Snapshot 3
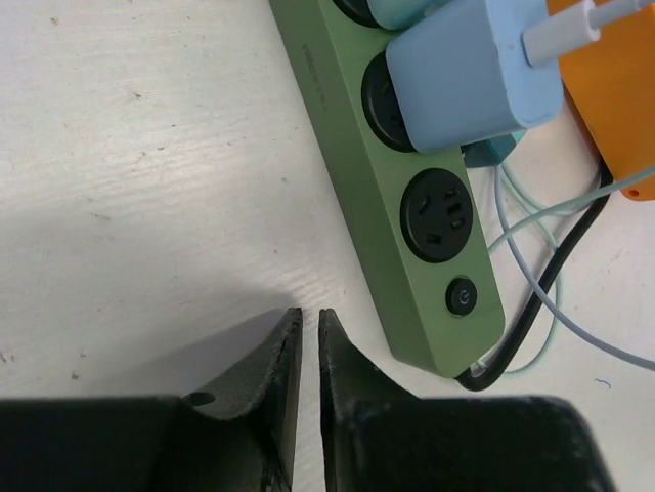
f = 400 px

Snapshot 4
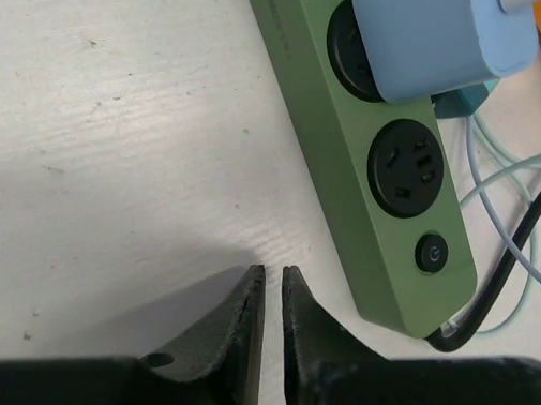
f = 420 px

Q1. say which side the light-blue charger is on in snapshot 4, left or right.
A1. right

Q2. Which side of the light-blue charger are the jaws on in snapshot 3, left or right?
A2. left

